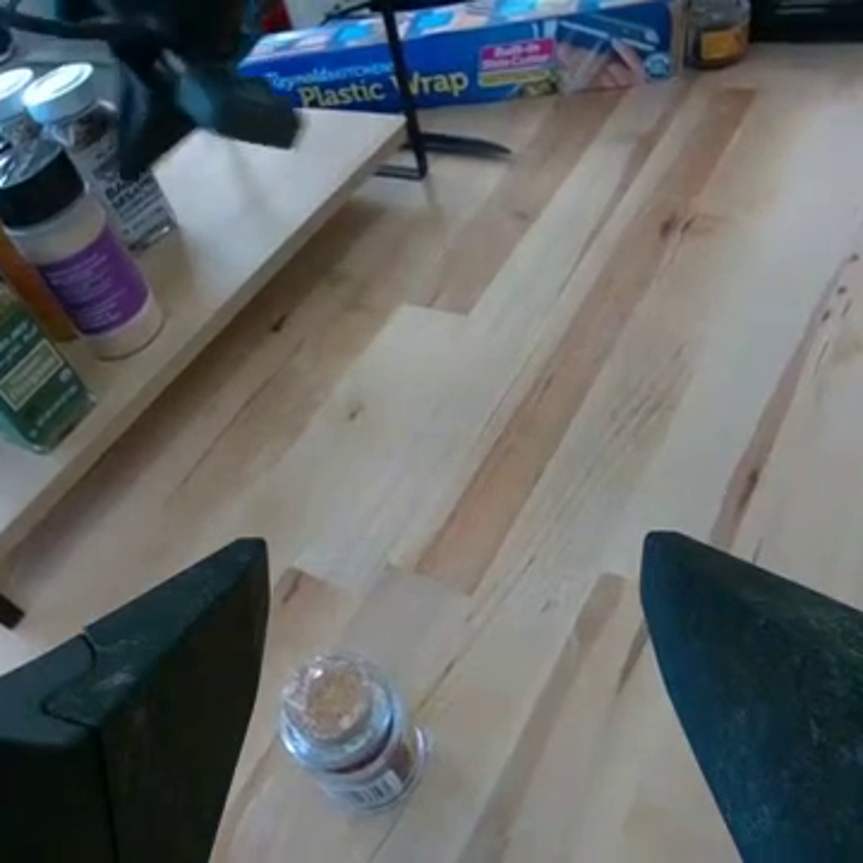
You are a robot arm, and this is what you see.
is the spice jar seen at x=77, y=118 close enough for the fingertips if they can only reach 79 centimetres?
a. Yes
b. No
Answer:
a
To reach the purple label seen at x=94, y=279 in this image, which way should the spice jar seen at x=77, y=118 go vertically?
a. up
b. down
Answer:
b
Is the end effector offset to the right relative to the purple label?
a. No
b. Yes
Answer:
b
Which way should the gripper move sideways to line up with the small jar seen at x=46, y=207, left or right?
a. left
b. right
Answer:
a
